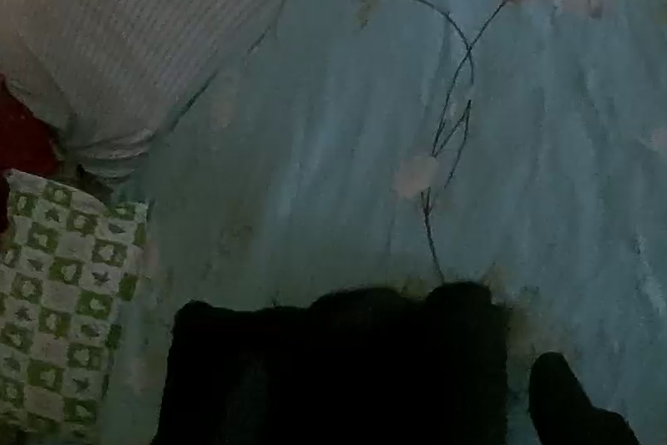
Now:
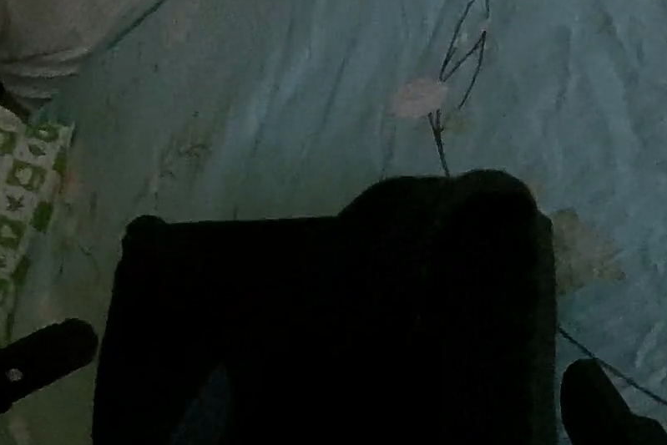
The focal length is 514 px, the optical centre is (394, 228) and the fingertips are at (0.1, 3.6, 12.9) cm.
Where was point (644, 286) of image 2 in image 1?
[600, 366]
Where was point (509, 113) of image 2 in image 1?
[488, 188]
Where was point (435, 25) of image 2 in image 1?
[428, 97]
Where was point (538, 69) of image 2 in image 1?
[514, 138]
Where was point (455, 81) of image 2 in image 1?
[444, 156]
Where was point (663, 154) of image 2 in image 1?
[628, 223]
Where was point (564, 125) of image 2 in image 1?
[536, 198]
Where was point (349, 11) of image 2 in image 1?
[355, 89]
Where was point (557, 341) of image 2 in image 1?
[510, 418]
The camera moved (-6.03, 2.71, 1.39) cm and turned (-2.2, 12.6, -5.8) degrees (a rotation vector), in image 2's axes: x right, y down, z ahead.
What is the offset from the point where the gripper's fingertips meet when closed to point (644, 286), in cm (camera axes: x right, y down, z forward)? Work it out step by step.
Match in image 1: (600, 366)
Lens distortion: large, but it mostly cancels out here
With the camera's turn undone = (600, 366) rotated by (2.2, -12.6, 5.8) degrees = (464, 351)
Shift in x = 464 - 644 = -180 px
Pixels from centre = 464 - 394 = 70 px
Depth = (focal length · move right - pixels from centre · move ahead) / shift = (514 · (-6.03) - 70 · 1.39) / (-180) = (-3099.42 - 97.3) / (-180) = -3196.72 / (-180) = 17.8 cm
Right of the camera ≈ 9.5 cm
Down from the camera ≈ 2.2 cm
Offset = (right, down, depth) - fingertips = (9.5, 2.2, 17.8) - (0.1, 3.6, 12.9) = (9.4, -1.4, 4.9) cm
Between the fingers? no
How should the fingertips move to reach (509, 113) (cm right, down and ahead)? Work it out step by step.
Match in image 1: (488, 188)
Lens distortion: small
With the camera's turn undone = (488, 188) rotated by (2.2, -12.6, 5.8) degrees = (379, 173)
Shift in x = 379 - 509 = -130 px
Pixels from centre = 379 - 394 = -15 px
Depth = (focal length · move right - pixels from centre · move ahead) / shift = (514 · (-6.03) - (-15) · 1.39) / (-130) = (-3099.42 - (-20.85)) / (-130) = -3078.57 / (-130) = 23.7 cm
Right of the camera ≈ 5.5 cm
Down from the camera ≈ -5.5 cm
Offset = (right, down, depth) - fingertips = (5.5, -5.5, 23.7) - (0.1, 3.6, 12.9) = (5.4, -9.1, 10.8) cm
Between the fingers? no
